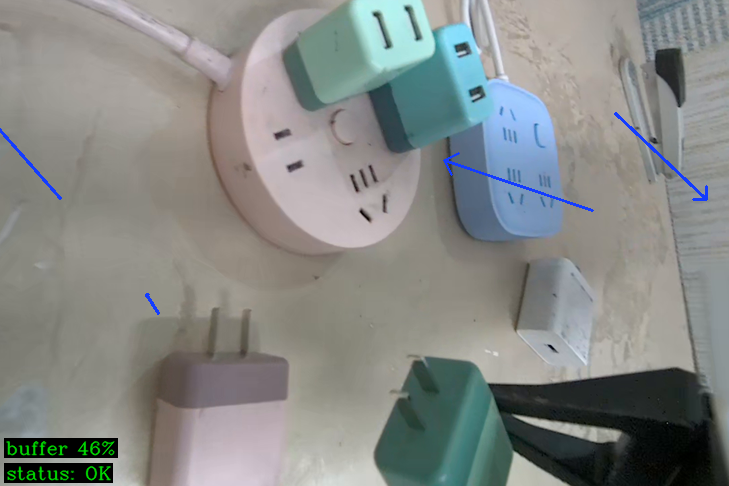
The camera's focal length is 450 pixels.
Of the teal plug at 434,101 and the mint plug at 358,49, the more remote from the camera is the teal plug.
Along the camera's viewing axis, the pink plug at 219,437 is 6 inches out.
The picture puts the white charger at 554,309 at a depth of 12 inches.
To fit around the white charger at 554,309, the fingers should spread 2 inches.
